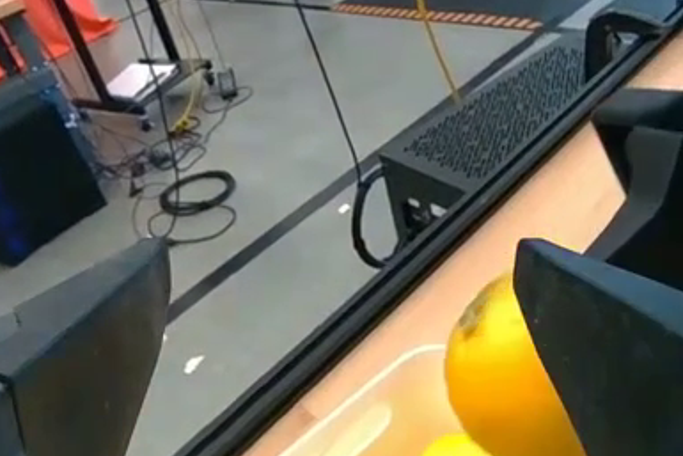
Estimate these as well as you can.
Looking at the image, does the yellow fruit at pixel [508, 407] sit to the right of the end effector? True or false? true
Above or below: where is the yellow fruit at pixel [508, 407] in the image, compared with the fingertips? below
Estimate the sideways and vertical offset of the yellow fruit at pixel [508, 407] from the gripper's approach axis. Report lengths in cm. right 3.8 cm / down 4.0 cm
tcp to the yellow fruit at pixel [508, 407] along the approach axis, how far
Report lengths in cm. about 0.8 cm
